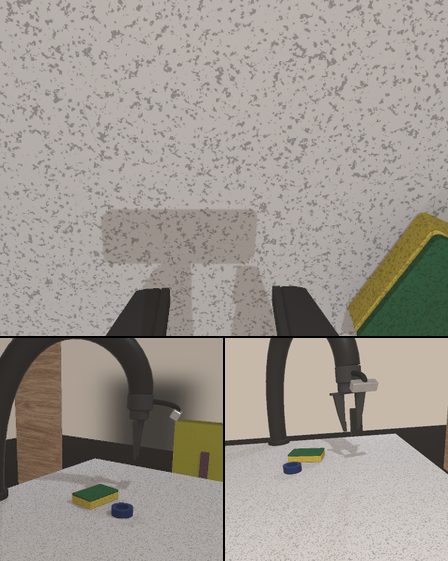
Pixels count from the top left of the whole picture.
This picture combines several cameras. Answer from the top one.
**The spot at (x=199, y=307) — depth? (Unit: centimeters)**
Approximately 26.9 centimeters.

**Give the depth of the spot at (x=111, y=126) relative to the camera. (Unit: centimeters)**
I'd estimate 22.5 centimeters.

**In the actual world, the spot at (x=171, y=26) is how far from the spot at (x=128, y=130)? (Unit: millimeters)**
Roughly 50 millimeters.

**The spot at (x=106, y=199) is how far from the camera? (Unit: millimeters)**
Approximately 241 millimeters.

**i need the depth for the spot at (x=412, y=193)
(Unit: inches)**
9.3 inches, roughly.

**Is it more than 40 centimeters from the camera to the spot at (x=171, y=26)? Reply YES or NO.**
NO

